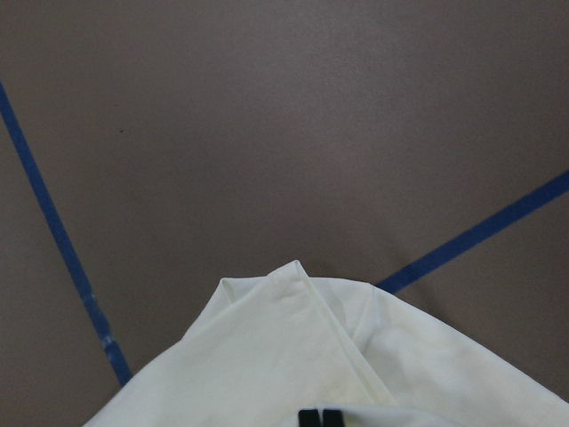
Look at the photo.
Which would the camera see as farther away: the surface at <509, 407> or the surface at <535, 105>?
the surface at <535, 105>

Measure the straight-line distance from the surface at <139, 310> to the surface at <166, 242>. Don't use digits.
forty-eight millimetres

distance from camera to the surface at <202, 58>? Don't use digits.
two hundred ninety-seven millimetres

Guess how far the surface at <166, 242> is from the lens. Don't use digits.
two hundred seventy-eight millimetres

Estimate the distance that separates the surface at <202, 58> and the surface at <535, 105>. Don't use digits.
two hundred twenty-two millimetres

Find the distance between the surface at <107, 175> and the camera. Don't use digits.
two hundred ninety-four millimetres

